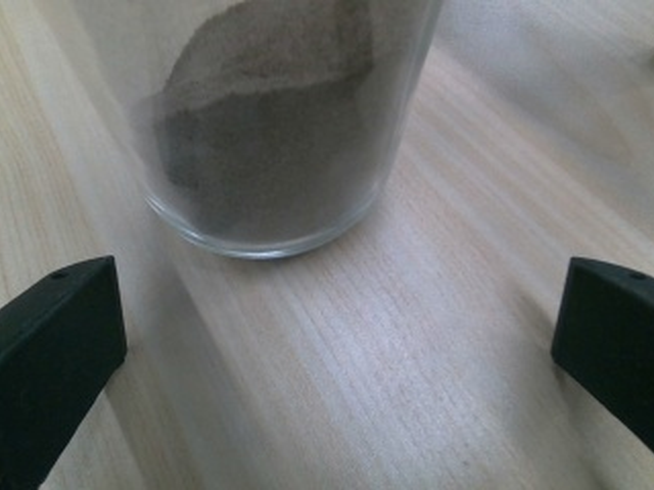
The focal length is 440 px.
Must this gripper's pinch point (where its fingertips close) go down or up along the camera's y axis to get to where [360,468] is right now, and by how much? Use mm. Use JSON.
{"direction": "down", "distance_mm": 19}

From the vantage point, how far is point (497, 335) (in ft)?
0.212

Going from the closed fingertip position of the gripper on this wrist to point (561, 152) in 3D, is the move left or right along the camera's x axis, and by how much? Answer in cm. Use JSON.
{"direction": "right", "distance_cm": 4.0}

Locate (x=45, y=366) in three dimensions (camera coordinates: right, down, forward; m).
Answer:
(-0.026, 0.011, 0.039)

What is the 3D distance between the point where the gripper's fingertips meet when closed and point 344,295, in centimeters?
4.7

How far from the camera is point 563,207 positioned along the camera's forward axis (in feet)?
0.247

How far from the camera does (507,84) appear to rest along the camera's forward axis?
0.288ft

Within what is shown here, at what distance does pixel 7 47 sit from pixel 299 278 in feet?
0.262

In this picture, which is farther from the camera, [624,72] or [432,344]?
[624,72]

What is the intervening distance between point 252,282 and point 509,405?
39 millimetres

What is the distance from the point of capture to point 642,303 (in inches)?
1.78

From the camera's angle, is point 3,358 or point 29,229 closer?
point 3,358

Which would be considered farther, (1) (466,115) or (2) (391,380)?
(1) (466,115)

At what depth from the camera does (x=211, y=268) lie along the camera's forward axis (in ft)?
0.219

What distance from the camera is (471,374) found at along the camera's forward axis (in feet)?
0.203

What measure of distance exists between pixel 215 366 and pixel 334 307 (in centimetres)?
1.9

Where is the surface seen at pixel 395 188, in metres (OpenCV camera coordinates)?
(0.011, -0.009, 0.075)

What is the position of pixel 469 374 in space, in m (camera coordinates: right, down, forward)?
(0.019, 0.018, 0.062)

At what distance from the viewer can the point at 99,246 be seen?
68mm

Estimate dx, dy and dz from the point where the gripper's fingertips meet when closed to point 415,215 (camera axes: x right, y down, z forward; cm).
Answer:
(1.3, -1.3, -4.0)

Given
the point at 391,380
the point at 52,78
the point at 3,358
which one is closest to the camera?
the point at 3,358

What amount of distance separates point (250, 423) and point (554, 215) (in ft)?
0.188

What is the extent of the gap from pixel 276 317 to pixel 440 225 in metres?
0.030

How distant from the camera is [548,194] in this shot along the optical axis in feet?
0.250

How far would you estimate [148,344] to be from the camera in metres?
0.061

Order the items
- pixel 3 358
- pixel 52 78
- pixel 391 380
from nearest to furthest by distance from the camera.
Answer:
pixel 3 358
pixel 391 380
pixel 52 78

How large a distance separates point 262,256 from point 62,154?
0.042m
